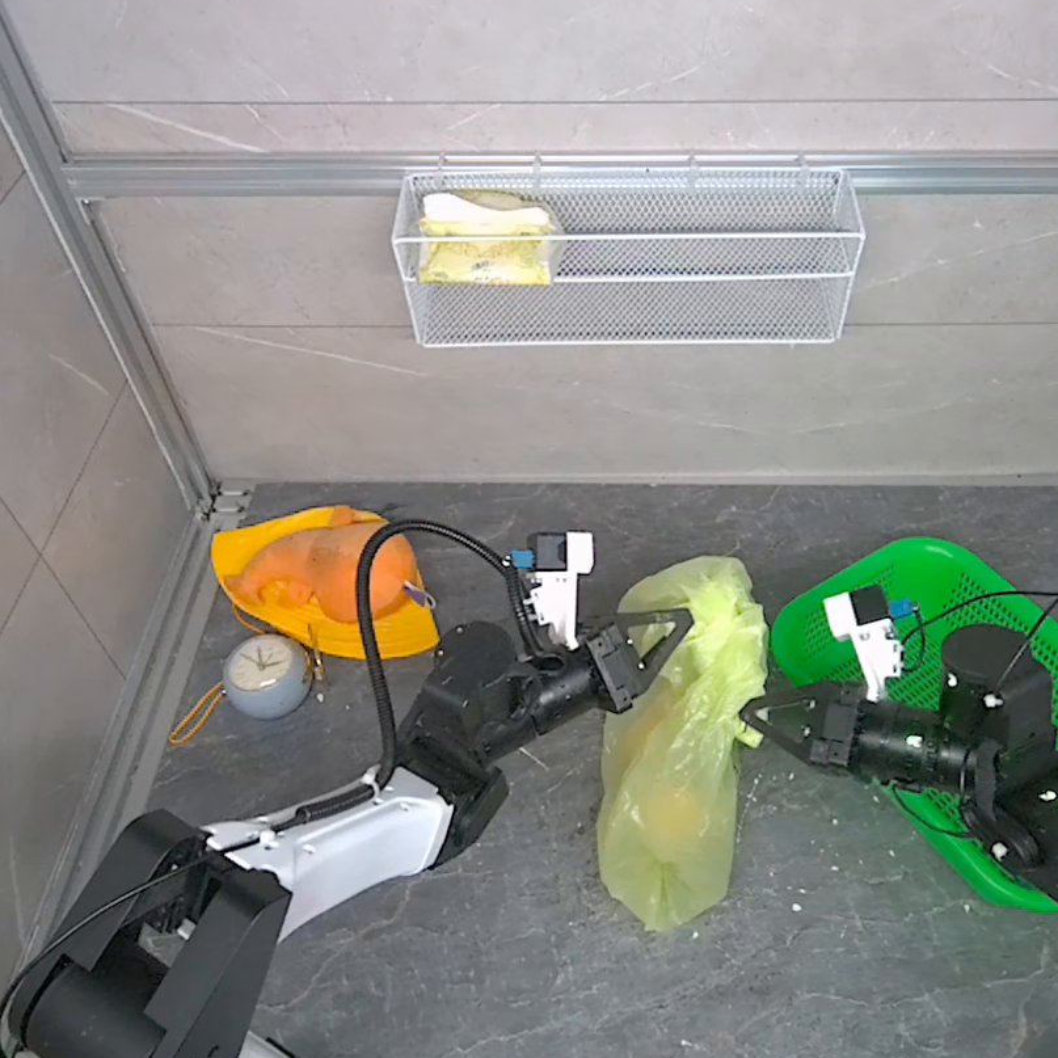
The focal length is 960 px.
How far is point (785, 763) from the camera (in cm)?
98.4
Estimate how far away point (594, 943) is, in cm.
86.7
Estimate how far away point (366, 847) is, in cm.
57.0
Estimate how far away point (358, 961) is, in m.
0.857
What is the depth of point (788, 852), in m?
0.924
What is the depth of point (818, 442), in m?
1.214
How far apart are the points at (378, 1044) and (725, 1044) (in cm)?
29.6
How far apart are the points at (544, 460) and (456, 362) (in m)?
0.193
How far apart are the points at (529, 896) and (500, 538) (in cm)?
45.1
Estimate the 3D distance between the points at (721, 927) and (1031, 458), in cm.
75.2
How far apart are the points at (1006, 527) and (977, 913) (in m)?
0.507
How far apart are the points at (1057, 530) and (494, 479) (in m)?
0.720
